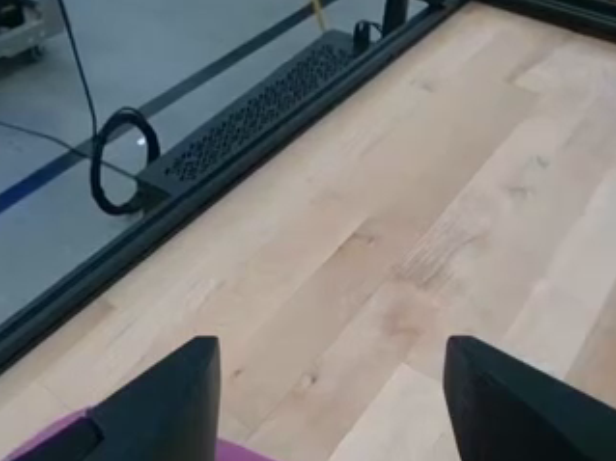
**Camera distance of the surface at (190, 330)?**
About 436 millimetres.

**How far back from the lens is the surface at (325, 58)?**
1256 millimetres from the camera.

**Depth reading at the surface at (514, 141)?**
Close to 606 millimetres.

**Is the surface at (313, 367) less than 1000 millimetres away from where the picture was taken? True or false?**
True.

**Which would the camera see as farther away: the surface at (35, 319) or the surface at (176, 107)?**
The surface at (176, 107) is the farther one.

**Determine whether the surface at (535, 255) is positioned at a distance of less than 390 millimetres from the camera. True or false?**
False.

